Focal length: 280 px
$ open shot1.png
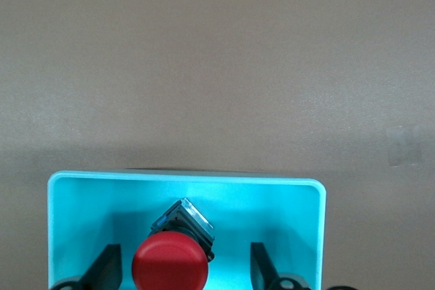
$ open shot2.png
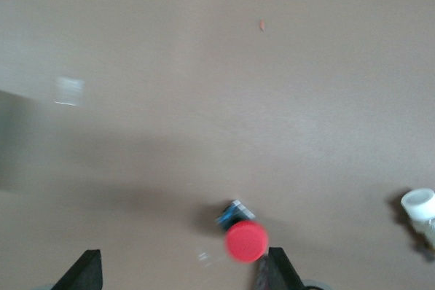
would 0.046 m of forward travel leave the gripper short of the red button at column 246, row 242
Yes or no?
Yes

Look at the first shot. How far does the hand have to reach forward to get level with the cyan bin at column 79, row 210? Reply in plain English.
Looking down the gripper's axis, the fingertips are behind the cyan bin at column 79, row 210 by 0.007 m.

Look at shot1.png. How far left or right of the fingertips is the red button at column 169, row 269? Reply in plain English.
For the fingers to line up with the red button at column 169, row 269, the hand should shift 0.006 m to the left.

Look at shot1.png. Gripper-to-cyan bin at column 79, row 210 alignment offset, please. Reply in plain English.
The gripper is lined up with the cyan bin at column 79, row 210 once it moves 0.065 m to the left and 0.024 m up.

